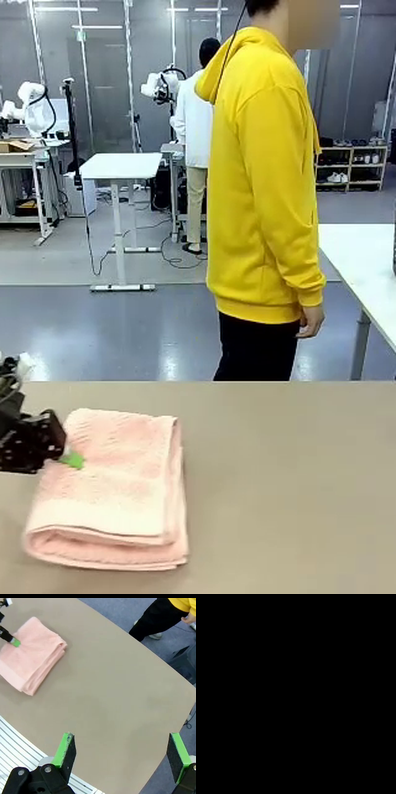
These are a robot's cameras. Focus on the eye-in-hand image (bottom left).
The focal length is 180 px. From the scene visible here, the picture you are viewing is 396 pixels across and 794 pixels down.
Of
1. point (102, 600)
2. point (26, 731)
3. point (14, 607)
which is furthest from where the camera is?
point (102, 600)

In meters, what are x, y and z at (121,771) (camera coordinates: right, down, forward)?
(0.089, 0.298, 0.647)

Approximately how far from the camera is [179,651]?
1538 millimetres

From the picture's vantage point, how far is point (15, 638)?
57.6cm

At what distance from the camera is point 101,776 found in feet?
2.096

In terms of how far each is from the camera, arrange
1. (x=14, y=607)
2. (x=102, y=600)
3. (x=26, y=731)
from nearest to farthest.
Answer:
(x=26, y=731)
(x=14, y=607)
(x=102, y=600)

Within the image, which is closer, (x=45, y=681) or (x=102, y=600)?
(x=45, y=681)

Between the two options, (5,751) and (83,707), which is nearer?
(83,707)

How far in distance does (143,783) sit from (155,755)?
12.7cm

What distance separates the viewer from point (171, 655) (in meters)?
1.704

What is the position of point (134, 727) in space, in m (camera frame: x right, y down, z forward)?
(0.142, 0.125, 0.673)

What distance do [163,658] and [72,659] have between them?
1.286 m

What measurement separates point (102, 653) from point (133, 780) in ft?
1.751

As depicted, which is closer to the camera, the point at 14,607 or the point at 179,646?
the point at 14,607

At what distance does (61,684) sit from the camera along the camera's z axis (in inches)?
26.49

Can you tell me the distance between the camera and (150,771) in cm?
65.5

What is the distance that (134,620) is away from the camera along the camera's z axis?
5.506 feet

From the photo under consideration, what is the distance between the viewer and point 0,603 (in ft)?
1.612

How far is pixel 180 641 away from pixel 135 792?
1.673 meters

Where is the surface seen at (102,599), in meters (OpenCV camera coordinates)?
(0.033, -1.020, 1.679)

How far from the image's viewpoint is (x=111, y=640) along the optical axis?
0.713m

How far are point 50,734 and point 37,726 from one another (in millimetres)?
61

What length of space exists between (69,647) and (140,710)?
0.382 m
